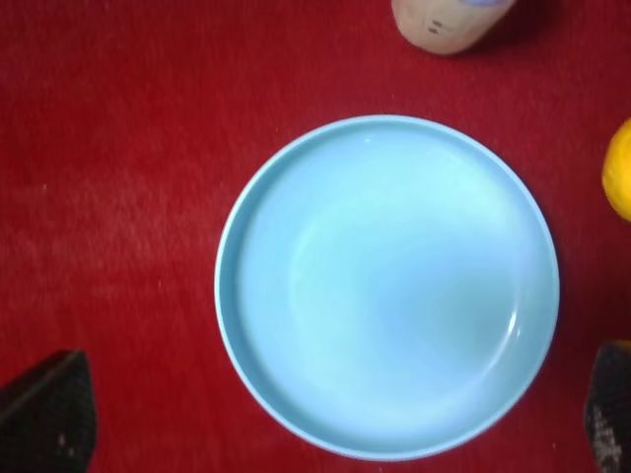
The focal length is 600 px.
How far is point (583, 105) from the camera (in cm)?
39.3
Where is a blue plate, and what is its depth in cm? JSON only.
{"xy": [385, 287], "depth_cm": 39.9}
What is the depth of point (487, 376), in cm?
39.3
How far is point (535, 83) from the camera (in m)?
0.39
